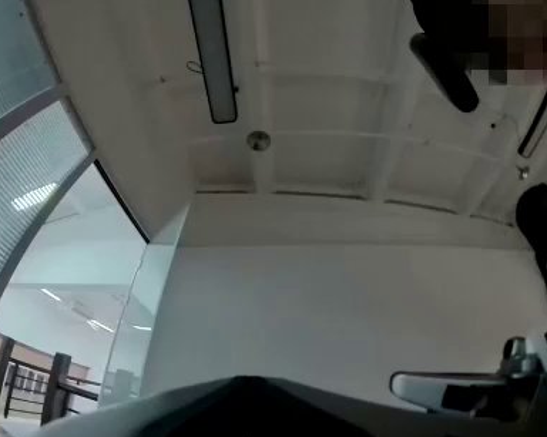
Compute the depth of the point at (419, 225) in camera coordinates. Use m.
2.53 m
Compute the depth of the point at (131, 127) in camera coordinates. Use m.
1.52 m
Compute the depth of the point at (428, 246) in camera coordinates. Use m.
2.11 m
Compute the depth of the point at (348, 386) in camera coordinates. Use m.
1.17 m
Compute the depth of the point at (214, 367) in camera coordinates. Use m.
1.23 m
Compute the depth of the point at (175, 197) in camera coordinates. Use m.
2.32 m
